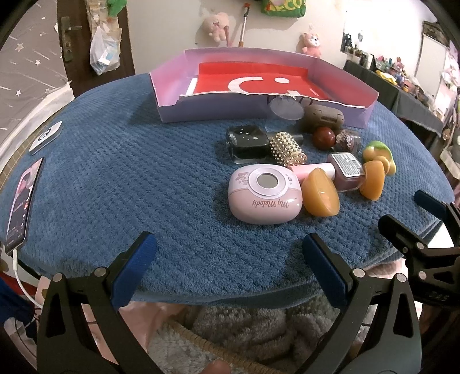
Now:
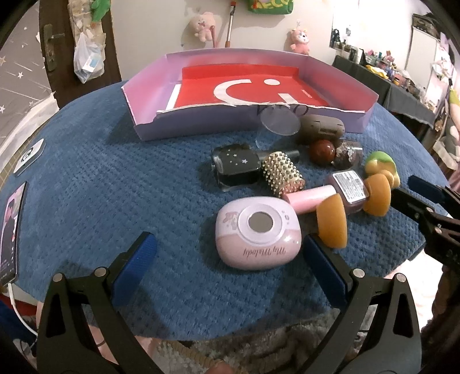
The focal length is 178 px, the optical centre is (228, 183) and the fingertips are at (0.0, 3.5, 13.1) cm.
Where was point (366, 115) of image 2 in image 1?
[367, 111]
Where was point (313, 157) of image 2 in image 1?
[315, 142]
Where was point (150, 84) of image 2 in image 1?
[170, 76]
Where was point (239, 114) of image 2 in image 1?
[251, 103]
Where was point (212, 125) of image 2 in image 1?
[227, 111]
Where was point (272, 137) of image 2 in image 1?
[279, 125]
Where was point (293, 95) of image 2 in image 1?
[301, 93]
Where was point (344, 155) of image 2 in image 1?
[343, 141]
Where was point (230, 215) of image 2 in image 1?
[242, 175]
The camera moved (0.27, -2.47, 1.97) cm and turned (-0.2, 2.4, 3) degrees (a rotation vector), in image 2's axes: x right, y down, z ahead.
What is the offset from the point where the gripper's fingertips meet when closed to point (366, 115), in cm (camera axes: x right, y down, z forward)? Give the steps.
In image 1: (367, 111)
Lens distortion: too large to triangulate
Depth by eye ≈ 17.5 cm
Right of the camera ≈ 18.9 cm
Down from the camera ≈ -9.3 cm
From the fingertips = (right, down, depth) − fingertips = (18.9, -9.3, 17.5) − (0.0, 3.5, 13.1) = (18.9, -12.8, 4.4) cm
If I closed now, would that point be between the fingertips? no
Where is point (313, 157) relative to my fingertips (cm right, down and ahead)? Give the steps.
In image 1: (315, 142)
Lens distortion: too large to triangulate
Depth by eye ≈ 15.3 cm
Right of the camera ≈ 8.0 cm
Down from the camera ≈ -2.5 cm
From the fingertips = (right, down, depth) − fingertips = (8.0, -2.5, 15.3) − (0.0, 3.5, 13.1) = (8.0, -6.0, 2.2) cm
If I closed now, would that point be between the fingertips? no
